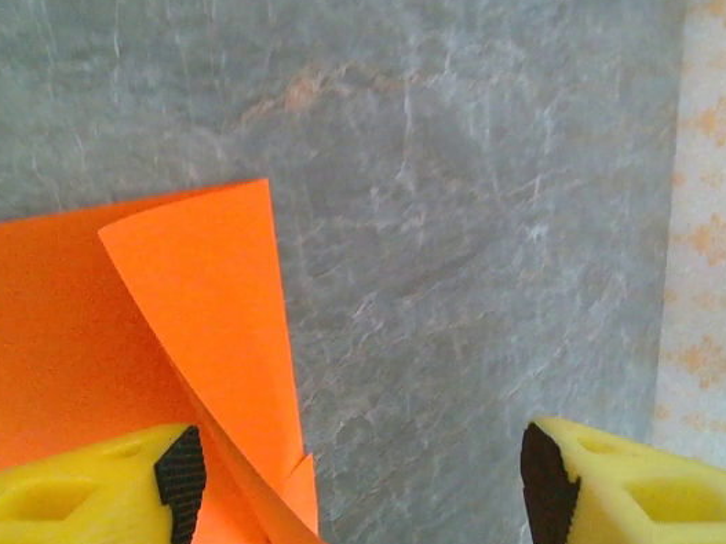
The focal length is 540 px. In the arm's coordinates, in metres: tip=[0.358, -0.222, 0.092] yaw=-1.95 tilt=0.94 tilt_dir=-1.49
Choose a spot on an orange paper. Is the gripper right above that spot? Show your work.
Orange paper: pixel (109, 328)
Where the gripper would land: (135, 366)
Error right in the picture ≈ -0.007 m
Error up in the picture ≈ 0.011 m
Picture right, in the arm's axes = (cos(yaw), sin(yaw)) = (cos(-1.95), sin(-1.95)) = (-0.370, -0.929)
Picture up, in the arm's axes = (-sin(yaw), cos(yaw)) = (0.929, -0.370)
Move = error right · picture right + error up · picture up = -0.007 · (-0.370, -0.929) + 0.011 · (0.929, -0.370) = (0.013, 0.002) m
Goal = tip + move = (0.358, -0.222) + (0.013, 0.002) = (0.371, -0.220) m
Distance to move = √(0.013² + 0.002²) = 0.013 m
Lined up (within 0.02 m)? 0.013 < 0.02, so yes
